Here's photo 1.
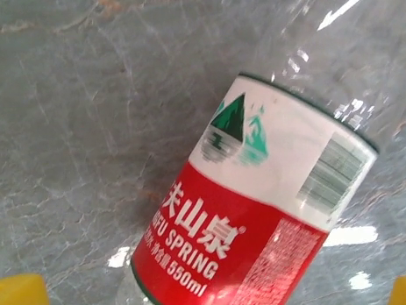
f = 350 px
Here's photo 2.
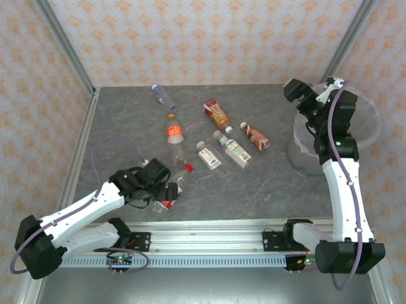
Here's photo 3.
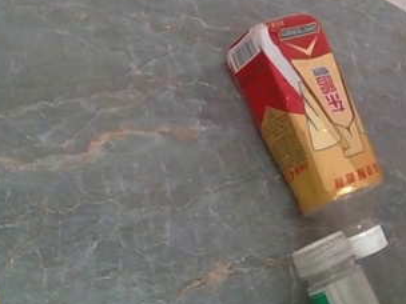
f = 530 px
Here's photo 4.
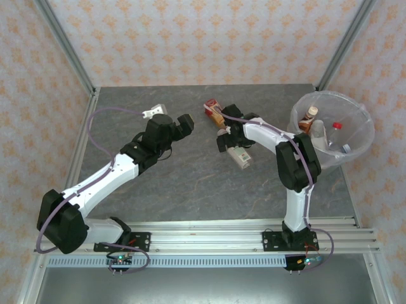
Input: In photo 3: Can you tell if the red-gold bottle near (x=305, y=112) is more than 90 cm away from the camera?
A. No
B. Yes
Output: A.
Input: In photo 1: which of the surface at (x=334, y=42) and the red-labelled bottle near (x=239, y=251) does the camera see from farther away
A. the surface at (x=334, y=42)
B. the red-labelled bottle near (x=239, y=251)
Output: A.
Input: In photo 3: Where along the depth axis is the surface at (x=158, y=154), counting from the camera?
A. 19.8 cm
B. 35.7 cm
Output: B.
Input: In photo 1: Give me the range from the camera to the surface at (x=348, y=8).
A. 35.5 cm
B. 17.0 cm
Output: B.
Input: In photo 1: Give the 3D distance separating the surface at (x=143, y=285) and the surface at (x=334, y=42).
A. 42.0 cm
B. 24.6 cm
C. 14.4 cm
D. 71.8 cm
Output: C.
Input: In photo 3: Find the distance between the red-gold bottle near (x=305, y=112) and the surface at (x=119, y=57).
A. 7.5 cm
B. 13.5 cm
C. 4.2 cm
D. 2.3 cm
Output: B.
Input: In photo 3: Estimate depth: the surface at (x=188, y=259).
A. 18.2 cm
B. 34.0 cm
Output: B.
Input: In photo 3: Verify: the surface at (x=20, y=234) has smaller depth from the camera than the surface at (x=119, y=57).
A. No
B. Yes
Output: B.
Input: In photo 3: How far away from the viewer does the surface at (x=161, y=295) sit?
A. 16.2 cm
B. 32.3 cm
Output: B.
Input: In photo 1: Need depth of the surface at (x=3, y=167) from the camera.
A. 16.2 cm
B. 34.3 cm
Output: A.
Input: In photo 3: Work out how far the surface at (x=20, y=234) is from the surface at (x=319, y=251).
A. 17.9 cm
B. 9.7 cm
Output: A.
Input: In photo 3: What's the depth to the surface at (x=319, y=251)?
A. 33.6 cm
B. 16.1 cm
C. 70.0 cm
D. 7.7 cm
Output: A.
